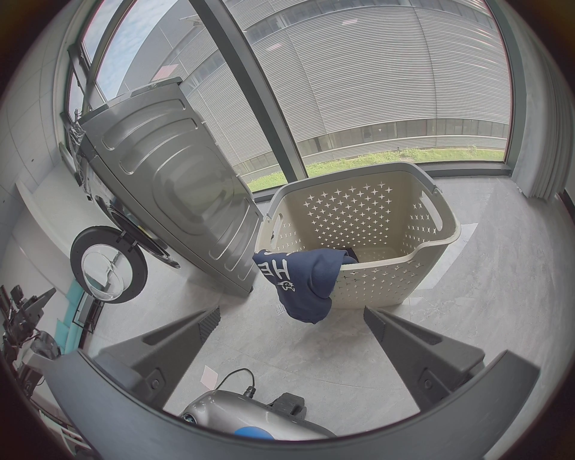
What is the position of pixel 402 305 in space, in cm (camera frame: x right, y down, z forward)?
(35.8, 24.1, 39.1)

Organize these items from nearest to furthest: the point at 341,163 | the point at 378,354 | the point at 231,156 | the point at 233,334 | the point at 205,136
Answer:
the point at 378,354 → the point at 205,136 → the point at 233,334 → the point at 341,163 → the point at 231,156

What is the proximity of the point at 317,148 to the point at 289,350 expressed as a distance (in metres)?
0.97

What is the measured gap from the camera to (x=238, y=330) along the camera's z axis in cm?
55.6

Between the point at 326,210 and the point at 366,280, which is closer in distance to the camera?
the point at 366,280

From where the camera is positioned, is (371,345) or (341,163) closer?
(371,345)

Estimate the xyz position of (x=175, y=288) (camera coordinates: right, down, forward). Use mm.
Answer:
(-781, 411, 894)

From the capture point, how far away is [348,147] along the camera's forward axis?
2.550 feet

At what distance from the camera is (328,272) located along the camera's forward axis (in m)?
0.24

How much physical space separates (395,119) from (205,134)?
0.86 metres

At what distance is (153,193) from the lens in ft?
1.07

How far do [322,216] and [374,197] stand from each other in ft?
0.56

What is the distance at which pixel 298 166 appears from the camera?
0.88 meters

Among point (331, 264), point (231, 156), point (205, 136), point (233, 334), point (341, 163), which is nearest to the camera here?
point (331, 264)

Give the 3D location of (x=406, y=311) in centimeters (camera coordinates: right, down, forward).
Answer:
(36.6, 25.5, 37.6)

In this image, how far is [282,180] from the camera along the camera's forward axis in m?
1.08

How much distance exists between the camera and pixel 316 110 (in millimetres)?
661

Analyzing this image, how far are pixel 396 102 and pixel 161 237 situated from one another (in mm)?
1069

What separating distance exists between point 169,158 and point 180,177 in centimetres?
6.5

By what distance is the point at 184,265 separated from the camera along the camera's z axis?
0.50 meters

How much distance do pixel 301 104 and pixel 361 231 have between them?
676 millimetres

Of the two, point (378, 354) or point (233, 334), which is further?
point (233, 334)

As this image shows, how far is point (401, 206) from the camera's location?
0.37m
